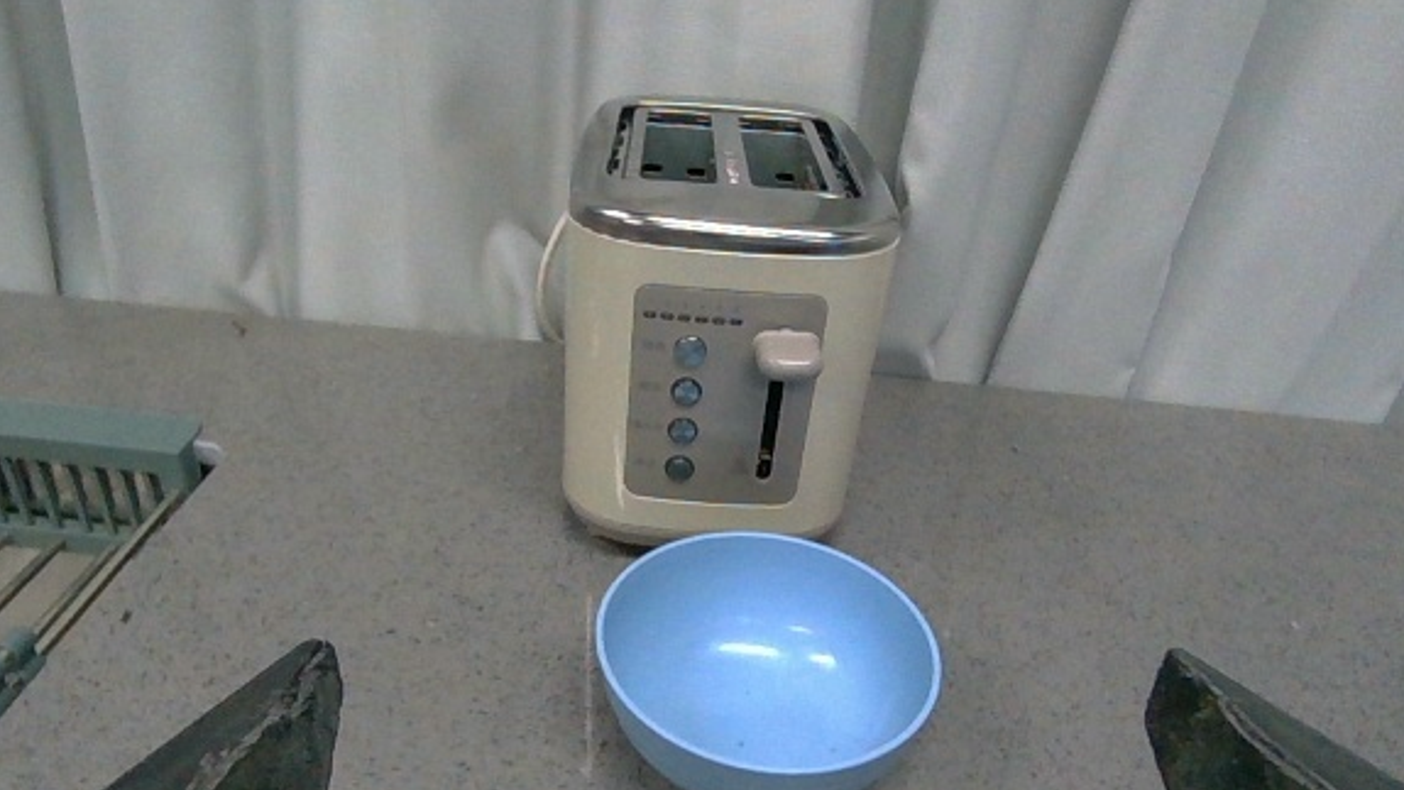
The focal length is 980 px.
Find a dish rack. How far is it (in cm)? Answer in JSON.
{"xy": [6, 507], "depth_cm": 61.2}
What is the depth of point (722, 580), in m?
0.44
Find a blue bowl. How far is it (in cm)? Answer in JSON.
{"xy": [769, 661], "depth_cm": 43.9}
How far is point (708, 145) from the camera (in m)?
0.52
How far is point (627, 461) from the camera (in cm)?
46.7
